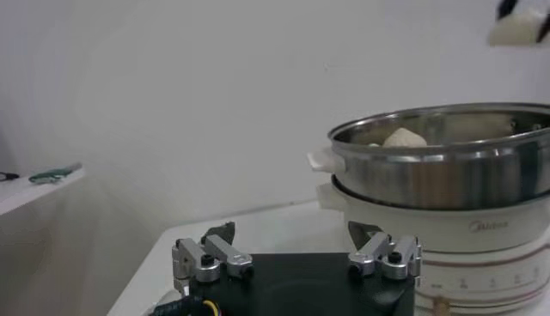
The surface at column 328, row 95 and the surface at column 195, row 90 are 32 cm apart.
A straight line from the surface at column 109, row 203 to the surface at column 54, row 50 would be 37 cm long.
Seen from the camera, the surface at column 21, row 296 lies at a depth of 76 cm.
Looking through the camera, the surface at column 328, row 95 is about 69 cm away.
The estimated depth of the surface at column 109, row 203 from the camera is 72 cm.
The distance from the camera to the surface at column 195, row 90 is 66 cm.
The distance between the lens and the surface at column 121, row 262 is 76 cm.
